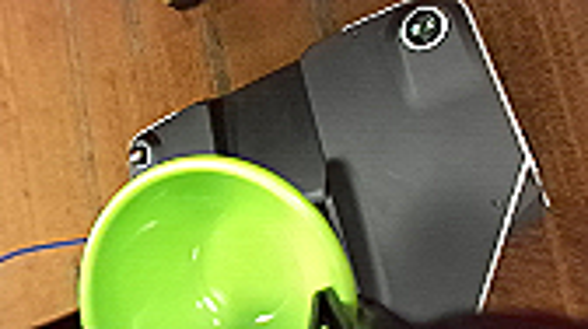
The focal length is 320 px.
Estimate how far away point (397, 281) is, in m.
0.426
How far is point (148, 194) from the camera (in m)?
0.144
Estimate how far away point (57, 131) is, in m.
1.186
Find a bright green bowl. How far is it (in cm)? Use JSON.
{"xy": [211, 253], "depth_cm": 16.5}
